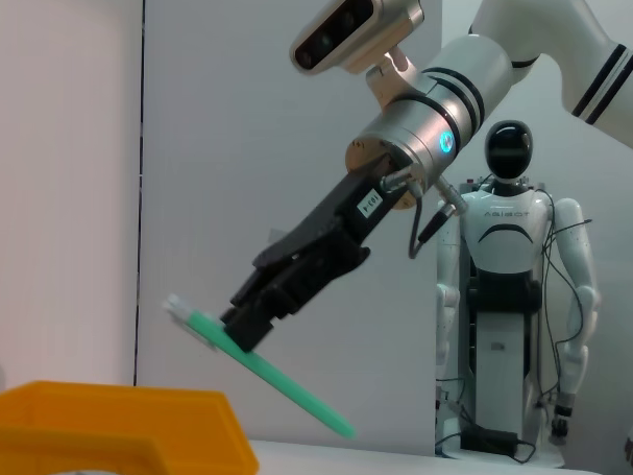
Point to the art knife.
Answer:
(265, 369)

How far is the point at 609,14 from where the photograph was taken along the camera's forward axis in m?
2.41

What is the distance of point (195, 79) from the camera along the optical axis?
33.19 inches

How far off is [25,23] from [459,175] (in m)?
2.07

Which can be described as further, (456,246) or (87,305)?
(456,246)

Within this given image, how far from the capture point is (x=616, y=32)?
240.3 centimetres

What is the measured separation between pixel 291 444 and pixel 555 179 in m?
1.97

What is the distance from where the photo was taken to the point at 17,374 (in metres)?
0.64

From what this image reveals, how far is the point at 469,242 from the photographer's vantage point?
7.436ft

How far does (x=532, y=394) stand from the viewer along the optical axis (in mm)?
2318

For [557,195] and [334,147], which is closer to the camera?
[334,147]

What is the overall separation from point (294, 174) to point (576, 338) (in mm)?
1586

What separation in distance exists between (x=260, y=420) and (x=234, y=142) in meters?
0.36

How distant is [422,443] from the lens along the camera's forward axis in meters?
0.78

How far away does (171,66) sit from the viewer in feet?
2.79

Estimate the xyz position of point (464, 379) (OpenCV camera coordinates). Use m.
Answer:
(0.556, 0.534, 2.403)

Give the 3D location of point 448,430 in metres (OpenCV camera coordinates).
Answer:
(0.493, 0.720, 2.384)
